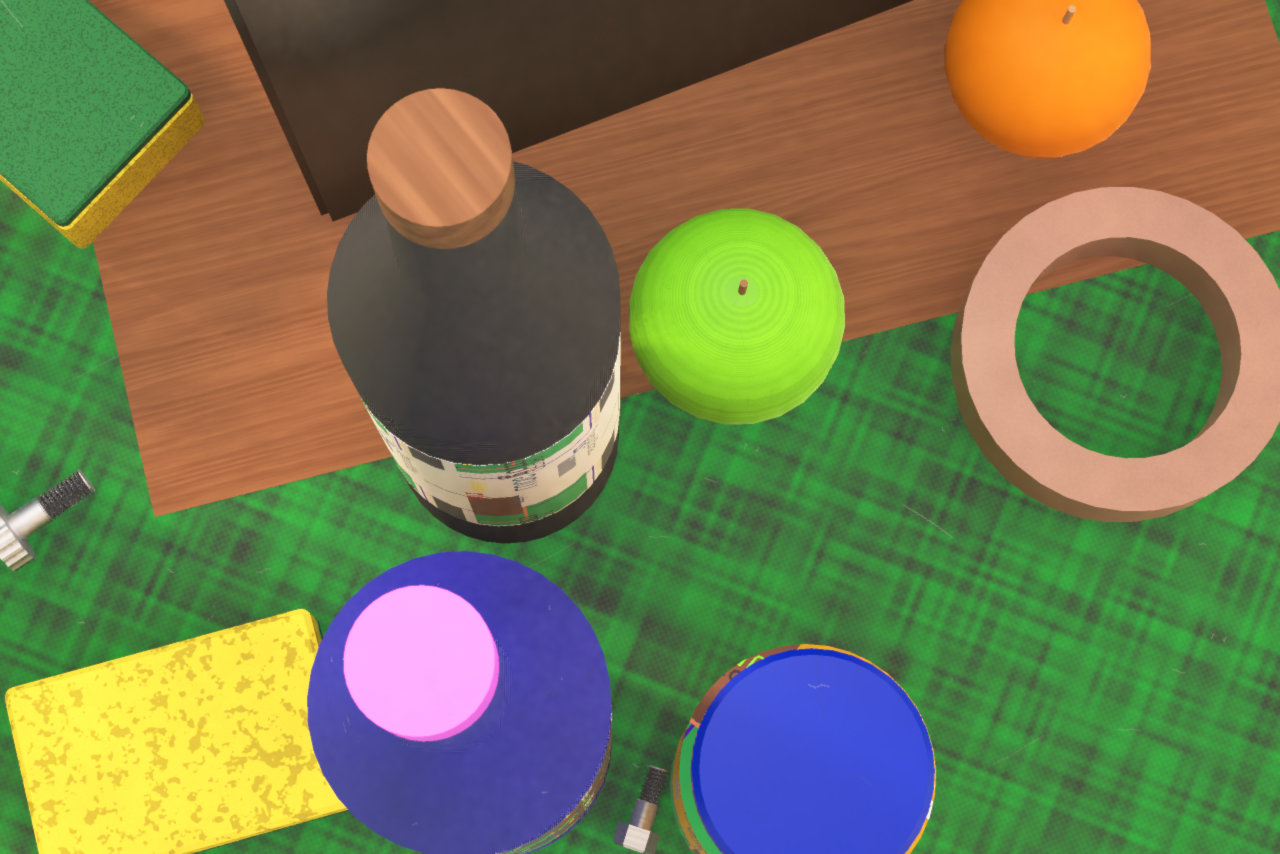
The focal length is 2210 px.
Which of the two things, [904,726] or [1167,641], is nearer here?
[904,726]

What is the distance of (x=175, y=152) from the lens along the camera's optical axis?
0.768 meters

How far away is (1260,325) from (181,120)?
1.217 ft

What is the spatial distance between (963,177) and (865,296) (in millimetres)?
56

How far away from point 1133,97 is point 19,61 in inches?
14.68

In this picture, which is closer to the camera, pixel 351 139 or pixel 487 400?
pixel 487 400

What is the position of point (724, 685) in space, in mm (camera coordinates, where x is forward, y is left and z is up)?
(623, -24, -73)

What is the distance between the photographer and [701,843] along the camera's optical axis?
61.7 cm

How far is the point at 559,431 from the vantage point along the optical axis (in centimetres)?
58.9

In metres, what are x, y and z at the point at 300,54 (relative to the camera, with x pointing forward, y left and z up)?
(0.620, 0.095, 0.105)

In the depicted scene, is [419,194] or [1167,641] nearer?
[419,194]

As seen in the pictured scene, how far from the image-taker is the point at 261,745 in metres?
0.708

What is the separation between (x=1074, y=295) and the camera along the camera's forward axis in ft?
2.513

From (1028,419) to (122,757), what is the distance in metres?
0.315

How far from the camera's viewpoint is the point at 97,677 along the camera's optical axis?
2.336ft

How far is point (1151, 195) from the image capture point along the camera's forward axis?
748 millimetres

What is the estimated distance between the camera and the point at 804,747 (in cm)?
60.3
